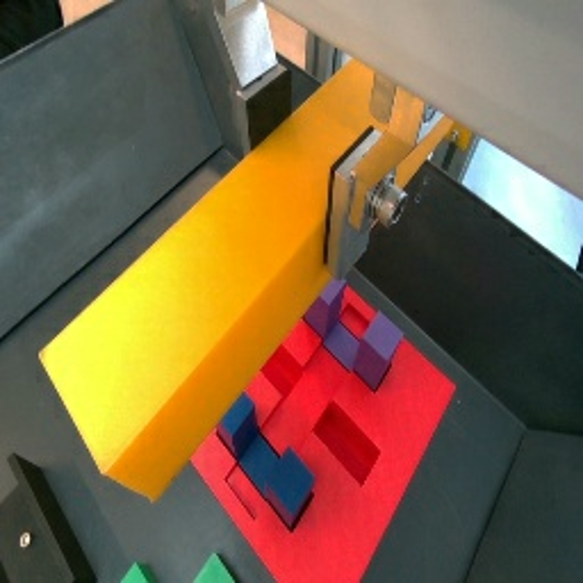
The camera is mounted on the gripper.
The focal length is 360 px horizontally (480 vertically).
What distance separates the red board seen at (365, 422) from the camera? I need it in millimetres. 365mm
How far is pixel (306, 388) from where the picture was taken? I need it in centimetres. 39.1cm
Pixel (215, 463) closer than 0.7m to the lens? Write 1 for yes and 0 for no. 1
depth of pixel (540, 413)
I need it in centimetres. 39.6cm
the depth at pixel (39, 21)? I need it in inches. 35.5in
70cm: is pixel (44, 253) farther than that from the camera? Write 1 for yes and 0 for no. 0
